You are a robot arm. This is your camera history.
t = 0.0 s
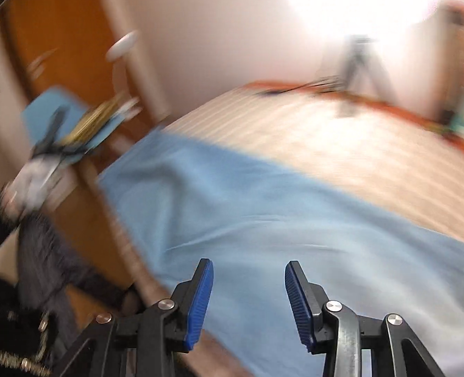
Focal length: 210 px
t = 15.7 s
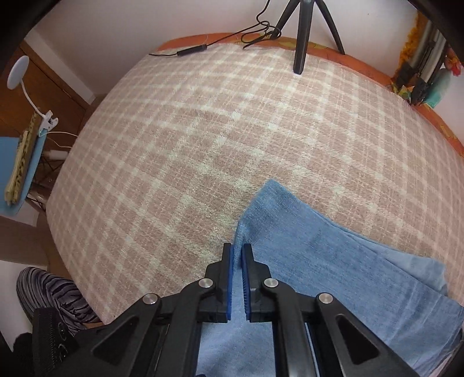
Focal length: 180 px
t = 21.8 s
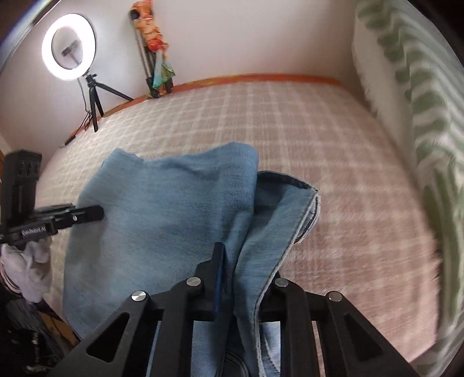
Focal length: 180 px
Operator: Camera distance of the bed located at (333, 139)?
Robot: About 0.240 m
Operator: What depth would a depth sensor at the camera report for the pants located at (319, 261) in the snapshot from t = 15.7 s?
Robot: About 0.143 m
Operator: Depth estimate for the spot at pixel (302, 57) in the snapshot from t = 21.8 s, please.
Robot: About 0.346 m
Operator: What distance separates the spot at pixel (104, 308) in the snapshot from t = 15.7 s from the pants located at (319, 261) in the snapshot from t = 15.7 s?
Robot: About 0.286 m
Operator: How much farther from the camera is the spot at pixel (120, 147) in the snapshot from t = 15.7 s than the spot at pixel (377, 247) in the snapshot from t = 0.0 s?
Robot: 0.044 m
